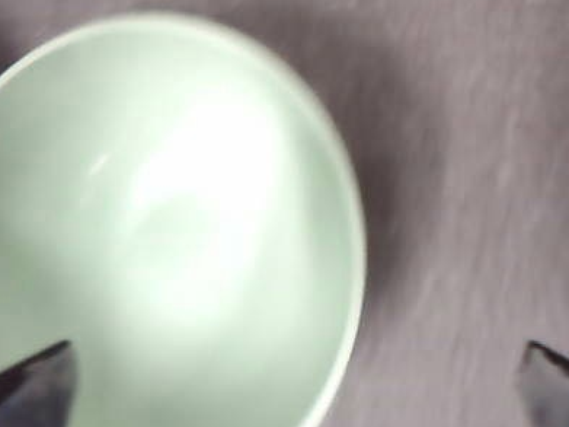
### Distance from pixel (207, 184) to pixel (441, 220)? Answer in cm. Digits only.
8.2

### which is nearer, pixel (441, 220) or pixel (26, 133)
pixel (26, 133)

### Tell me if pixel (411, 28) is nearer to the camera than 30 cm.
yep

